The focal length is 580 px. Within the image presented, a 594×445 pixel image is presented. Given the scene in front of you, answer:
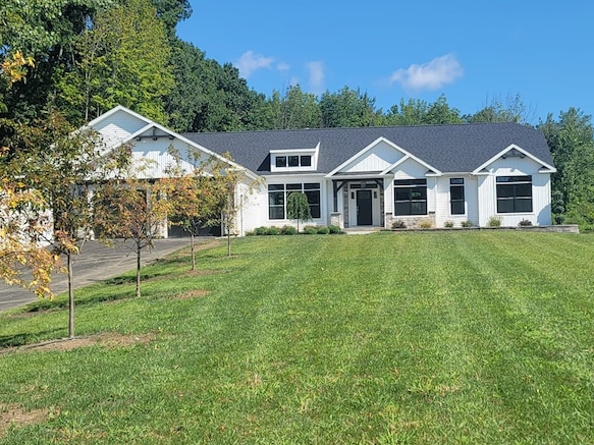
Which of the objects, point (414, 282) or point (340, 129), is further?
point (340, 129)

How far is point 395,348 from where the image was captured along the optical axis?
661 centimetres

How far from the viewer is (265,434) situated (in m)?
4.57

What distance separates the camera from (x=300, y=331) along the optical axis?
771 cm

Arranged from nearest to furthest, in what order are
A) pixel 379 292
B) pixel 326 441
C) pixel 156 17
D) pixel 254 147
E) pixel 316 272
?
pixel 326 441 < pixel 379 292 < pixel 316 272 < pixel 254 147 < pixel 156 17

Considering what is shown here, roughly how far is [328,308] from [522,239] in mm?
12778

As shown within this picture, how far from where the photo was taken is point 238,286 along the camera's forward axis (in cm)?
1191

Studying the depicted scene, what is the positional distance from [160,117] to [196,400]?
143ft

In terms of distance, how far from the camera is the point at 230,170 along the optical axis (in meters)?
17.5

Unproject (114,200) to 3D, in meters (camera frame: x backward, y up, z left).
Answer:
(-9.92, 0.38, 3.13)

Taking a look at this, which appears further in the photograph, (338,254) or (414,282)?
(338,254)

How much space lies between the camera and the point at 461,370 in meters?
5.72

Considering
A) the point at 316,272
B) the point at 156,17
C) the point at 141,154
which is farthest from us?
the point at 156,17

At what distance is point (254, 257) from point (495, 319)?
1050 centimetres

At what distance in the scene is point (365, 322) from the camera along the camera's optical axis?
316 inches

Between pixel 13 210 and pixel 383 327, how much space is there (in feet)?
15.3

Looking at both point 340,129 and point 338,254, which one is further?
point 340,129

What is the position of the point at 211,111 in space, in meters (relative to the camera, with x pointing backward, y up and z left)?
(-57.01, 10.95, 8.43)

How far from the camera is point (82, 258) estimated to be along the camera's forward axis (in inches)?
853

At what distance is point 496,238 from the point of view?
20120mm

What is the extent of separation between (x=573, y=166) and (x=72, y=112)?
33.6 metres

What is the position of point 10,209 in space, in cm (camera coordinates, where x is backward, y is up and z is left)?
(-594, 14, 293)

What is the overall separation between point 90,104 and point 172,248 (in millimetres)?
24676
